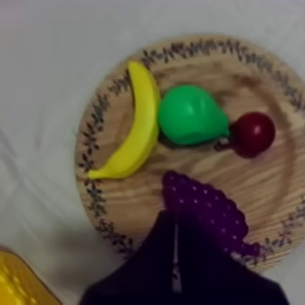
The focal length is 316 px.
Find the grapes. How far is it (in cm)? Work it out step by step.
Location: (208, 207)
Endpoints: (163, 177), (261, 249)
Apparent size = √((261 − 163)² + (249 − 177)²) = 122 px
Actual size ≈ 14.0 cm
Depth = focal length × actual size / apparent size = 316 × 14.0 / 122 = 36.3 cm
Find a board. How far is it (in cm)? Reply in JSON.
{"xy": [300, 105], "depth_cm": 37.8}
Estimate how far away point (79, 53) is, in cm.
43.0
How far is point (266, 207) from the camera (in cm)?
36.9
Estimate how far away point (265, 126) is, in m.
0.343
